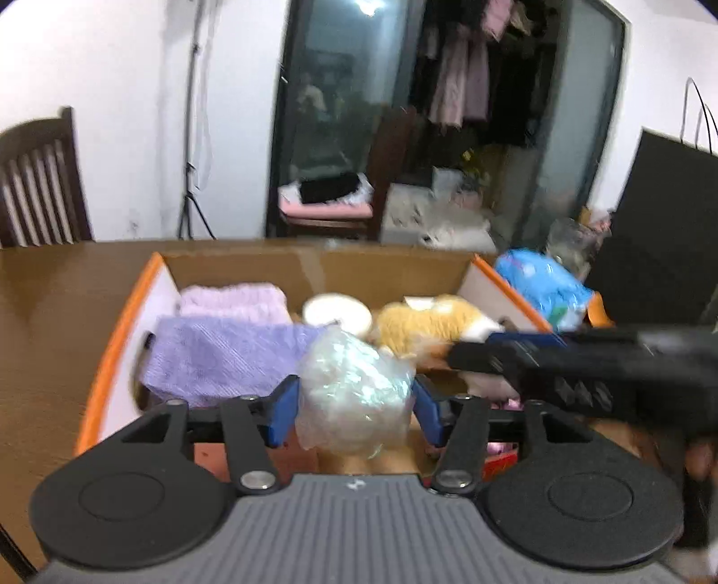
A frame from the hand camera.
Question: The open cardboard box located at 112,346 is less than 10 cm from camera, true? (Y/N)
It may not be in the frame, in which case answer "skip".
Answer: N

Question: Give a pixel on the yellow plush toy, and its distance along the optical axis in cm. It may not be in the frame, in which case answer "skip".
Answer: 426,328, 26.3 cm

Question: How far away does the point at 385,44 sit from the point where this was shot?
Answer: 139.8 cm

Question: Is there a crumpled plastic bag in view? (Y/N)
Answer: Y

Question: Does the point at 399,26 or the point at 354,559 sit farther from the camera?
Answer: the point at 399,26

